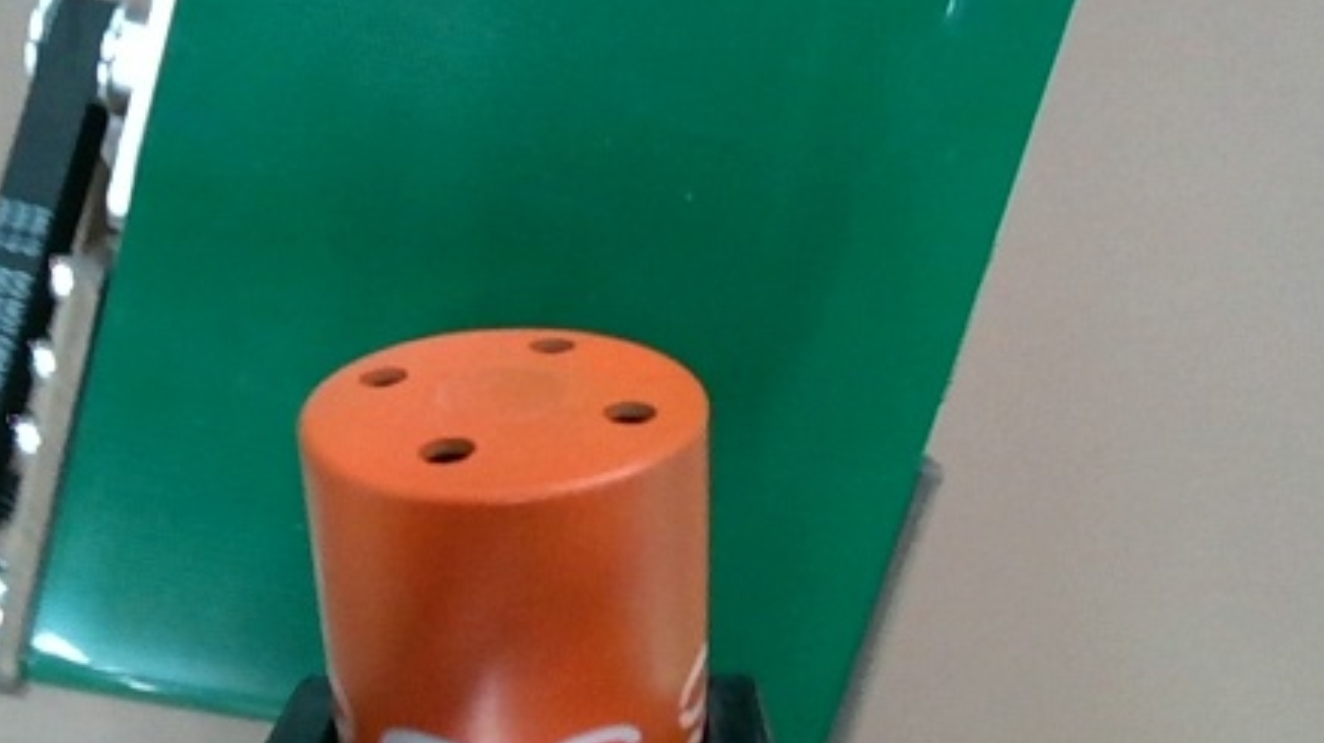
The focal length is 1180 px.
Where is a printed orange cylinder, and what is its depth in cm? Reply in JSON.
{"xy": [509, 479], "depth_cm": 11.6}
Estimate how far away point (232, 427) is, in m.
0.201
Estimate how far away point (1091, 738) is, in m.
0.330
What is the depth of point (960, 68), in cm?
21.0
